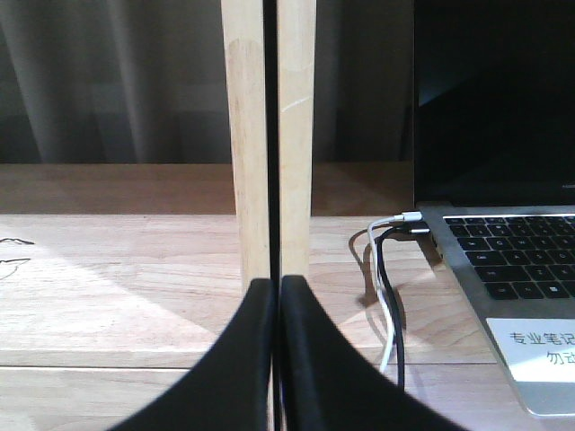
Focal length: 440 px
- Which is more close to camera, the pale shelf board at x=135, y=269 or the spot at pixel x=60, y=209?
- The pale shelf board at x=135, y=269 is nearer.
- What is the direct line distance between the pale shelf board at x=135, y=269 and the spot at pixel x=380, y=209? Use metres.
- 0.246 m
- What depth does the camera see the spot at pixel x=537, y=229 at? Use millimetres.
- 398 mm or so.
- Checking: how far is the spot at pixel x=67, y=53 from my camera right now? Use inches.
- The depth is 23.3 in.
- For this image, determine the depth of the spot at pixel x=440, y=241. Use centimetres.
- That's 38.4 cm.
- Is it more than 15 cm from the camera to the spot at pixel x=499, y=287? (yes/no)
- Yes.
